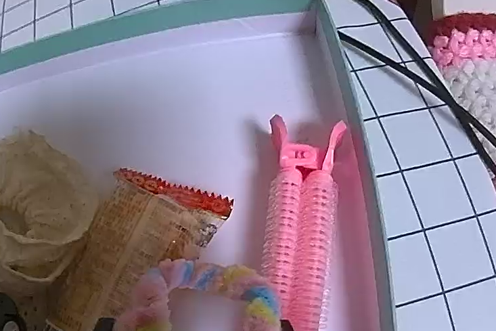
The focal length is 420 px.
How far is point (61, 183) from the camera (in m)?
0.186
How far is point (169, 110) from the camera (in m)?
0.207
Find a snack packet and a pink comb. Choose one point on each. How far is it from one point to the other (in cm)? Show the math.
Snack packet: pixel (151, 221), depth ~ 16.5 cm
Pink comb: pixel (298, 242), depth ~ 15.3 cm
Offset across the image ~ 5.7 cm
Depth offset = 16.5 - 15.3 = 1.2 cm
Total distance = sqrt(offset across the image**2 + depth offset**2) = sqrt(5.7**2 + 1.2**2) = 5.8 cm
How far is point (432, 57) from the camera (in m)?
0.190
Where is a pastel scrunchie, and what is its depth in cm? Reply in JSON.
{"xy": [144, 330], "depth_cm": 11.0}
